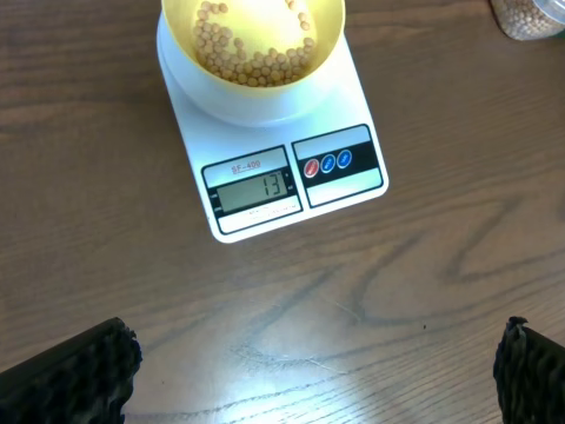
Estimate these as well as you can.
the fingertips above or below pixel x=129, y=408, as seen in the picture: Above
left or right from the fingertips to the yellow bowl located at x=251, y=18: Left
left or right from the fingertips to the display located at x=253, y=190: Left
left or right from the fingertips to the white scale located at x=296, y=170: Left
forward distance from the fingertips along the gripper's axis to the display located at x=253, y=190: 21 centimetres
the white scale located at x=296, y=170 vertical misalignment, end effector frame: Down by 3 centimetres
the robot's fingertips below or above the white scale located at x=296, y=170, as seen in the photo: Below
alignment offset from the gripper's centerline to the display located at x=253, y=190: Left by 5 centimetres / down by 5 centimetres
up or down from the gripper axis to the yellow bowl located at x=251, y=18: Up
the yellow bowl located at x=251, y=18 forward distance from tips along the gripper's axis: 25 centimetres
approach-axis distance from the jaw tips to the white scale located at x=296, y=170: 22 centimetres
